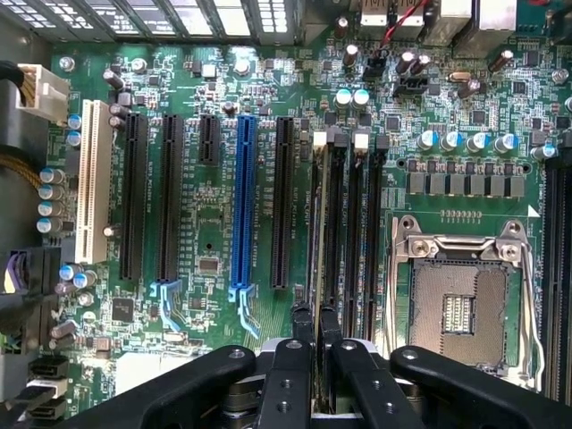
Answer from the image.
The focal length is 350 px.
The range from the camera to the motherboard located at (206, 296) is 7.7 inches.
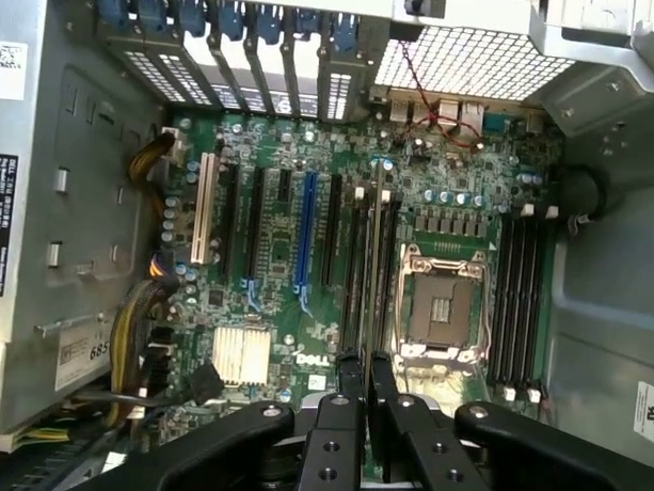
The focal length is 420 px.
The range from the camera to the point at (198, 380) is 11.3 inches.
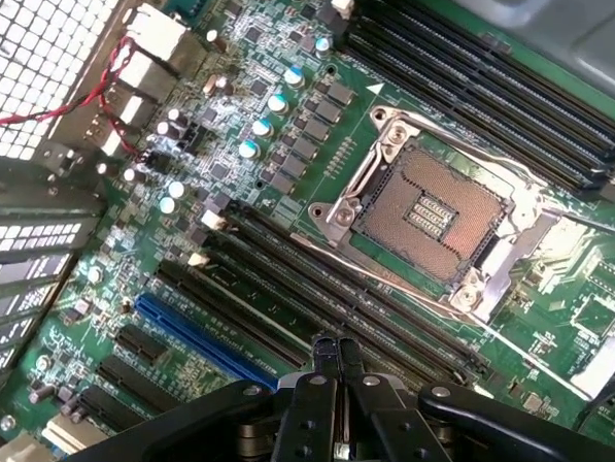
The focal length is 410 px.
The range from the camera to the empty processor socket located at (430, 213) is 7.8 inches.
